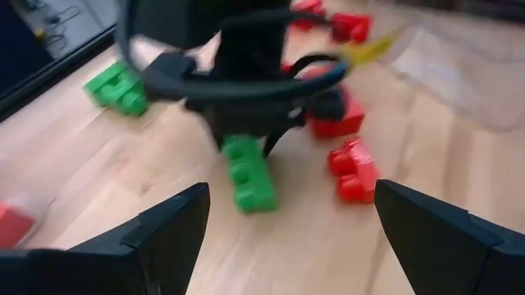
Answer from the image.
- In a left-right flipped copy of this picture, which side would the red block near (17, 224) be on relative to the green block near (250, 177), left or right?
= right
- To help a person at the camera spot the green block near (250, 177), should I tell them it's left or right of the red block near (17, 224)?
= right
